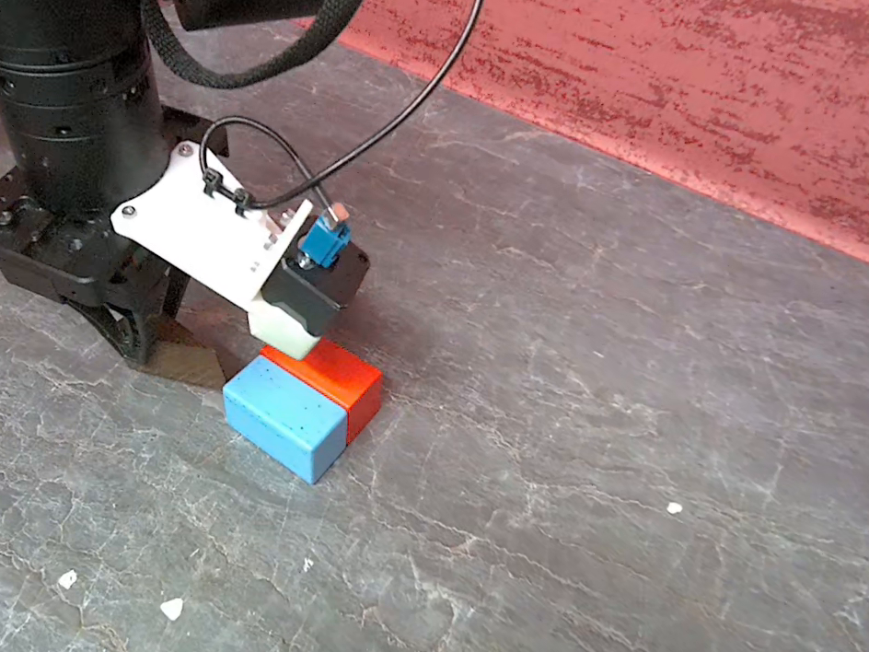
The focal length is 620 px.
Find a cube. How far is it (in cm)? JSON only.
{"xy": [274, 408], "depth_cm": 29.9}
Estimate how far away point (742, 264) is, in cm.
43.7
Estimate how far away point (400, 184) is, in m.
0.482
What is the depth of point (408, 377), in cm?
35.4
